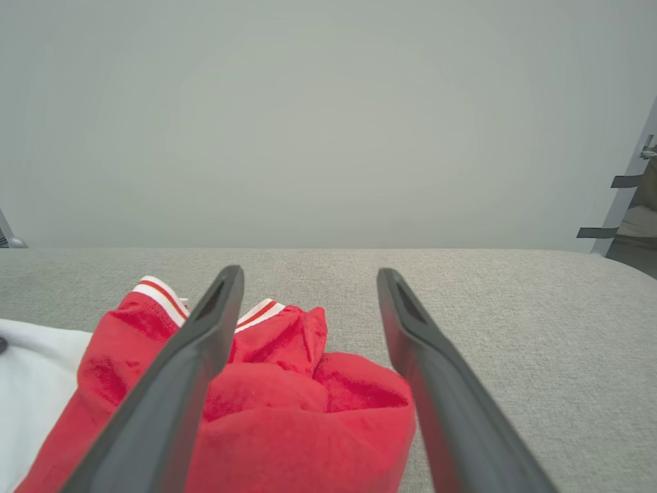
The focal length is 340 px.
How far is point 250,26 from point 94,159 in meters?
0.370

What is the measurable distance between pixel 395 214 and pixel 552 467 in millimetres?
457

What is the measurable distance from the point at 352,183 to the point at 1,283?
1.620 feet

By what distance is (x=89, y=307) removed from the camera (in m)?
0.286

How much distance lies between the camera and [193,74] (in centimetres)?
49.7

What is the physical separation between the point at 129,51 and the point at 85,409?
1.755 ft

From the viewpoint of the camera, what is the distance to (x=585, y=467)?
187 mm

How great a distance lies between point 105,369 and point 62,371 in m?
0.059

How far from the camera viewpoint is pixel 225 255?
39.2cm

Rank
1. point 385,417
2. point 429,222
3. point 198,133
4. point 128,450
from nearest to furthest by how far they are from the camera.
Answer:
1. point 128,450
2. point 385,417
3. point 198,133
4. point 429,222

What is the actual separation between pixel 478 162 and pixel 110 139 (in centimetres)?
62.6

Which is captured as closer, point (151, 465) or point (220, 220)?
point (151, 465)

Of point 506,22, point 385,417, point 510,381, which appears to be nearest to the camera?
point 385,417

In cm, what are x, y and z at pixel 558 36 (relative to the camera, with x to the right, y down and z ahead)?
(31.1, -28.4, 46.5)

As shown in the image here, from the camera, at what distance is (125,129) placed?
543 mm

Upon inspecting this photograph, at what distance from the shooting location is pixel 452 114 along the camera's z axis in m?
0.520

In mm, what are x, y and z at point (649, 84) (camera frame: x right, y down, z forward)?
(457, -230, 492)

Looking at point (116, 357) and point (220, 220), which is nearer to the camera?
point (116, 357)

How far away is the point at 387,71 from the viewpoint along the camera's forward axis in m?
0.492

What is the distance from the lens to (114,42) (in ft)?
1.556

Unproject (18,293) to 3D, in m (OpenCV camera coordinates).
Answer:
(-0.311, 0.047, 0.302)

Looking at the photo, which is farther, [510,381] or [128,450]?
[510,381]

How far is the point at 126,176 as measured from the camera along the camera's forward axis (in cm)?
58.7
